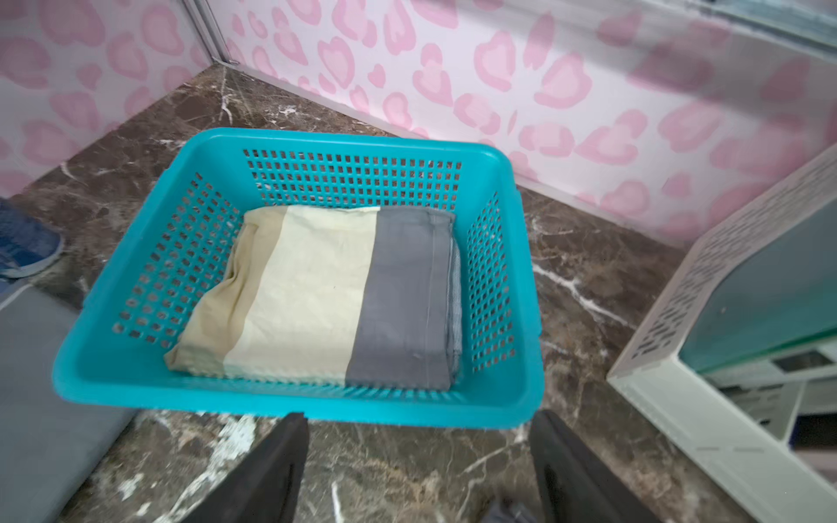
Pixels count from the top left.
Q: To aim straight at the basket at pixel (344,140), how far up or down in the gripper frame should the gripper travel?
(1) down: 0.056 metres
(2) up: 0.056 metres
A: (2) up: 0.056 metres
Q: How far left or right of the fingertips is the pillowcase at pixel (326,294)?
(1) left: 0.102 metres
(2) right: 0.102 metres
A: (1) left: 0.102 metres
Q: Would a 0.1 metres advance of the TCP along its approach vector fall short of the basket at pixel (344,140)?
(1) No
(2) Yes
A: (2) Yes
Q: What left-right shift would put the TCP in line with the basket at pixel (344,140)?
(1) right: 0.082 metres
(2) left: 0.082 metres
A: (2) left: 0.082 metres
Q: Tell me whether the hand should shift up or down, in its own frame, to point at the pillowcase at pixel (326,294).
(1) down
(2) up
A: (1) down
